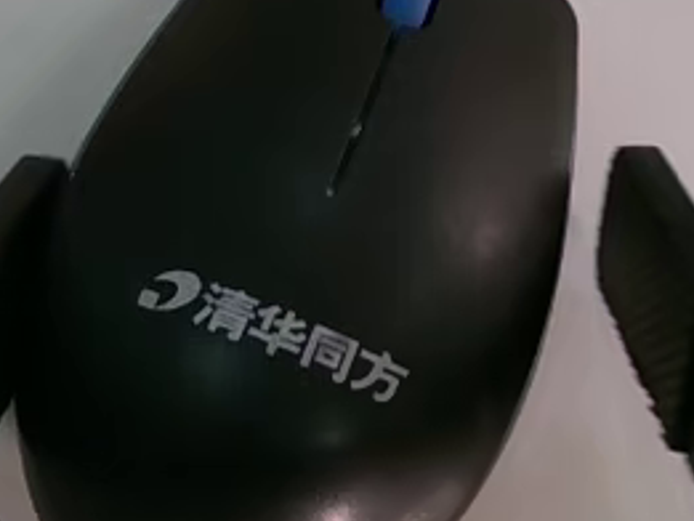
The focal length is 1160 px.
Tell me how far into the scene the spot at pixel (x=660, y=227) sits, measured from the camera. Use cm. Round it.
14

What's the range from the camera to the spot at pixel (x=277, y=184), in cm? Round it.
14

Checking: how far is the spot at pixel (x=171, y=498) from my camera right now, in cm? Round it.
13

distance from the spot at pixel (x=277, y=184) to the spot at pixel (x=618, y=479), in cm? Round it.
8

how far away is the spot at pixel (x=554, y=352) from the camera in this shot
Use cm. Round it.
18

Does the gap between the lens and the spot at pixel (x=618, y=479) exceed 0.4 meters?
No.

